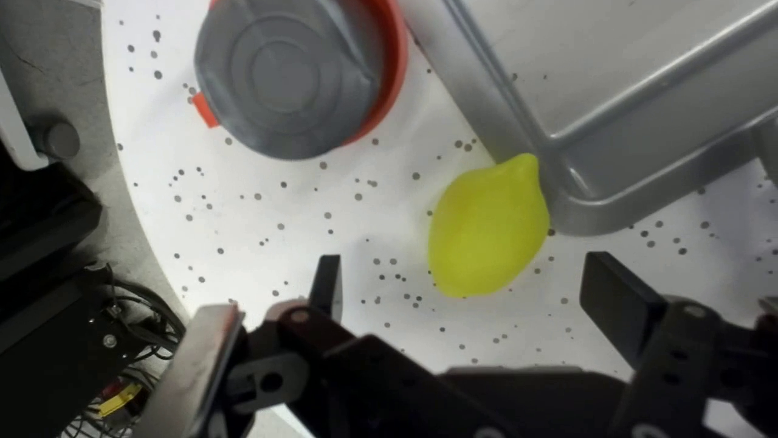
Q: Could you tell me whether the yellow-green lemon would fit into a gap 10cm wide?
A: Yes.
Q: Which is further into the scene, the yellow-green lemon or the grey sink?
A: The grey sink.
